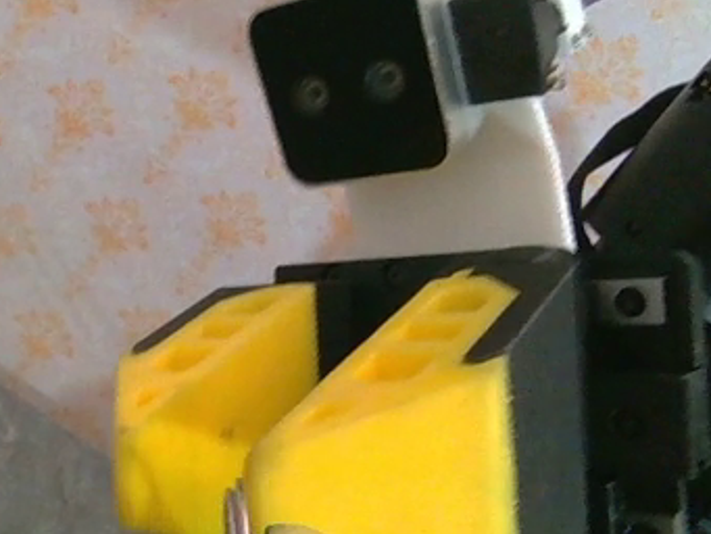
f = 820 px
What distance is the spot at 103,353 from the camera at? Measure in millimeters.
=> About 676 mm from the camera.
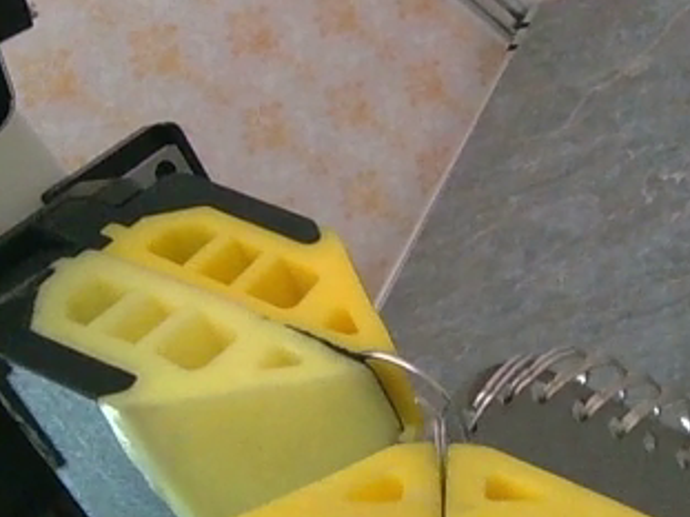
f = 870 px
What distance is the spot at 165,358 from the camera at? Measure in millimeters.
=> About 136 mm from the camera.
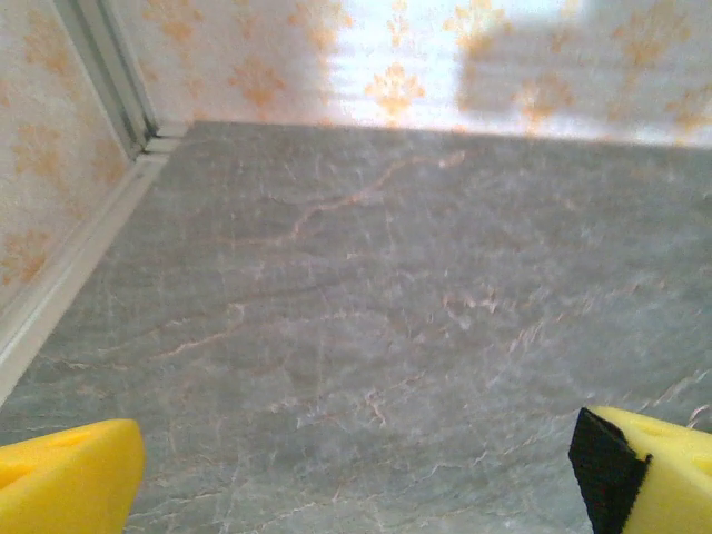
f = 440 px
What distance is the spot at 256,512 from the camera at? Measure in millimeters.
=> About 222 mm from the camera.
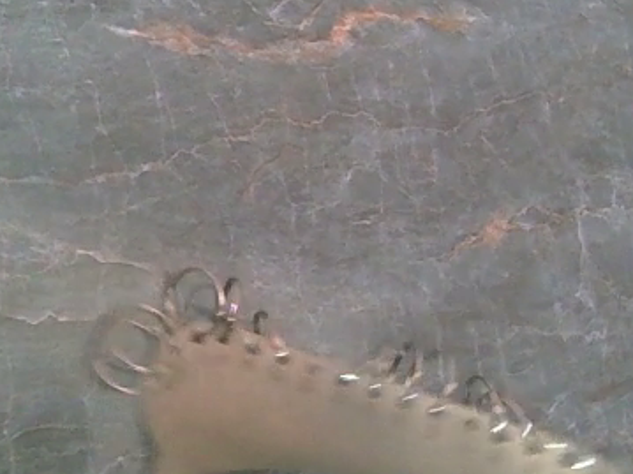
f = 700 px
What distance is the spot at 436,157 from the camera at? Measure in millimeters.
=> About 307 mm from the camera.
